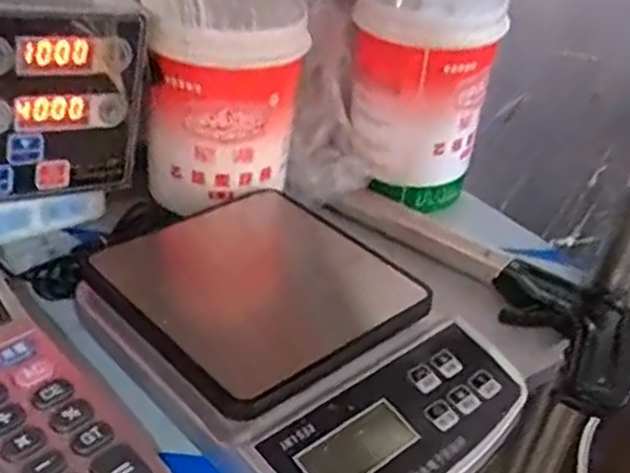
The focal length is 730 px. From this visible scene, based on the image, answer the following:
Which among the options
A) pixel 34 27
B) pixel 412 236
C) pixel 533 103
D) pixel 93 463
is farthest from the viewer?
pixel 533 103

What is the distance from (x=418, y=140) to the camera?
1.807ft

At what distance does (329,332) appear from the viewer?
599 millimetres

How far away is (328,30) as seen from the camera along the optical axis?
21.62 inches

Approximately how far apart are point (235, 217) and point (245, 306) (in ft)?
0.26

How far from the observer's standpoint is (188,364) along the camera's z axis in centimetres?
34.4

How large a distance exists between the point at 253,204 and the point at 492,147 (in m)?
0.75

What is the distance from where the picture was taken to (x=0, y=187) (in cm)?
40.1

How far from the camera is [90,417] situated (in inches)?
13.58

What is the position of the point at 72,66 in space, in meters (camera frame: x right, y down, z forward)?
(-0.132, -0.092, 0.400)

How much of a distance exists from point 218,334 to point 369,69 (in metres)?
0.25

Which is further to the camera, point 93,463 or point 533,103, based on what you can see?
point 533,103

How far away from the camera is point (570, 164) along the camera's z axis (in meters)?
1.09

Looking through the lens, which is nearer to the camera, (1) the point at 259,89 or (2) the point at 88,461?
(2) the point at 88,461

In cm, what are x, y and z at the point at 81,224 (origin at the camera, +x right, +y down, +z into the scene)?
(-16.9, -0.8, 52.2)

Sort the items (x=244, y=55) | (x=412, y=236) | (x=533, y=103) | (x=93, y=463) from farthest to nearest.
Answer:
(x=533, y=103) → (x=412, y=236) → (x=244, y=55) → (x=93, y=463)

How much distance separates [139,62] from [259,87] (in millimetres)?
87

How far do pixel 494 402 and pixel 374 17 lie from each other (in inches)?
11.20

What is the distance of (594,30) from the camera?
2.753 ft

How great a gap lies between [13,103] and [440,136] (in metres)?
0.30

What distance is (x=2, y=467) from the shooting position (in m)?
0.32

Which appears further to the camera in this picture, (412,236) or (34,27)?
(412,236)

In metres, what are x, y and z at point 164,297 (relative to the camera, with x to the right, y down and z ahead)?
(-0.124, 0.051, 0.596)
